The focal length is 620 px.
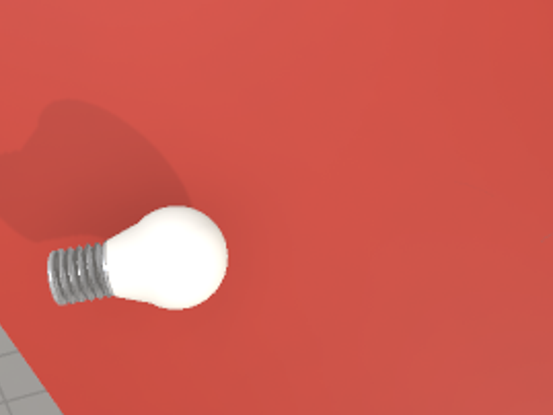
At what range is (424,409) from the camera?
0.344m

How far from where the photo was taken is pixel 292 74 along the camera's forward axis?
28.5 centimetres

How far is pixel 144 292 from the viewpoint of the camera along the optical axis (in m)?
0.264

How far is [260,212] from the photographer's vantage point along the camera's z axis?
0.301 m

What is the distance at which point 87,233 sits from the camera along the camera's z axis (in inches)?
11.55

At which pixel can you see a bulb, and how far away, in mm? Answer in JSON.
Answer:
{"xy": [146, 261], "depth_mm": 257}

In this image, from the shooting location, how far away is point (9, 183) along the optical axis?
28.2cm

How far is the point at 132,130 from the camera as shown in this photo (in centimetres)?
28.3

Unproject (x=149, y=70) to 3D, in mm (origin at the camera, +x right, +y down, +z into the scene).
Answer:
(-58, -62, 276)

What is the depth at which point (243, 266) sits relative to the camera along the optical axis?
0.308 metres
